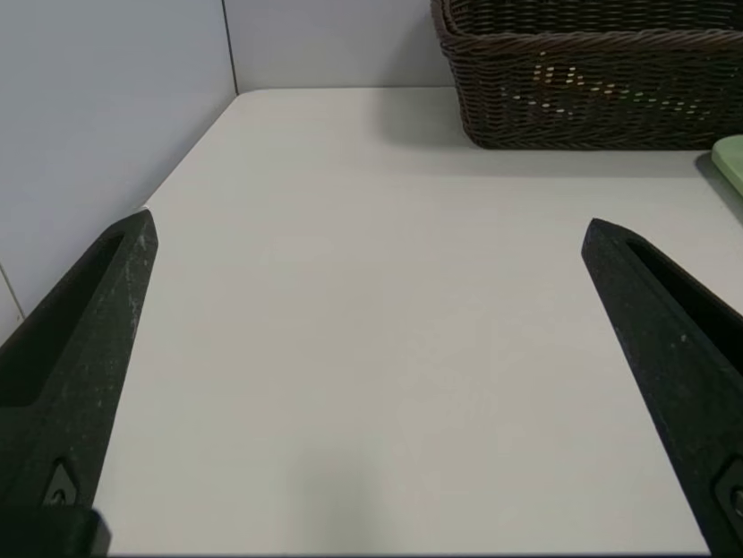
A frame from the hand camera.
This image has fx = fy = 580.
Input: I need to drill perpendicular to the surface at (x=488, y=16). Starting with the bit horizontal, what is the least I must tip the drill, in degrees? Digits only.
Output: 11
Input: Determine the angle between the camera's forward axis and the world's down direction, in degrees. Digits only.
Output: 53
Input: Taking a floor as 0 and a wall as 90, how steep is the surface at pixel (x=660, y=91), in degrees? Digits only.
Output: 70
